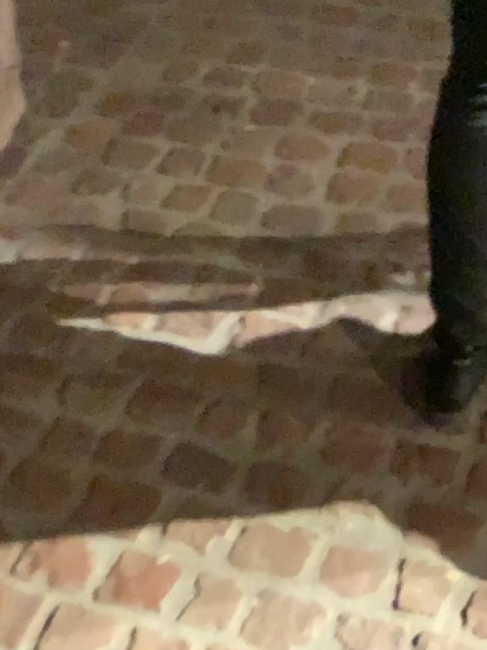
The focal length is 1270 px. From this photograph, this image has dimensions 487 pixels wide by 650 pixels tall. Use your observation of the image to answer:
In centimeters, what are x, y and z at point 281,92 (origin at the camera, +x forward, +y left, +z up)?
(260, -7, 46)

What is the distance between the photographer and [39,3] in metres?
2.91

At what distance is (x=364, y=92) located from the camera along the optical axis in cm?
259

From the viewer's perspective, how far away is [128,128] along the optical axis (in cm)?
251

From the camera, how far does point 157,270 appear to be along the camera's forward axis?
2152mm

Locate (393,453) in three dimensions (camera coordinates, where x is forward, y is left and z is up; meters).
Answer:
(1.79, -0.21, -0.18)

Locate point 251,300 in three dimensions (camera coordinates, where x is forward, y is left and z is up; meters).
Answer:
(2.08, -0.01, 0.04)

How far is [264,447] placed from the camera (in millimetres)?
1807

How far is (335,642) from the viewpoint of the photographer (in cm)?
154

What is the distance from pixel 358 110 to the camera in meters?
2.54

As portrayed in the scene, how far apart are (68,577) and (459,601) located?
0.50 meters

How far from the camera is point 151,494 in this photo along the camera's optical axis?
5.70 ft

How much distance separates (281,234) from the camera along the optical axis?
222 centimetres
